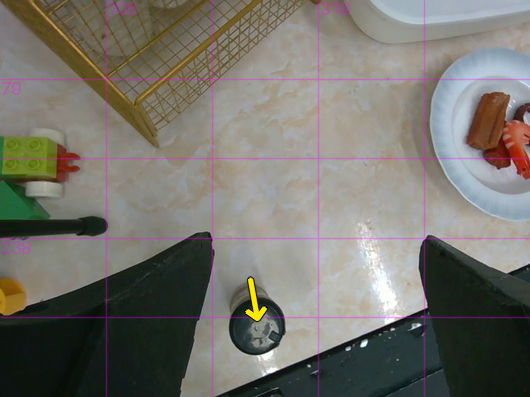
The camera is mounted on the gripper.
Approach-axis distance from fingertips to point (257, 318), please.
2.0 cm
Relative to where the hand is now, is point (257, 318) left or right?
Left
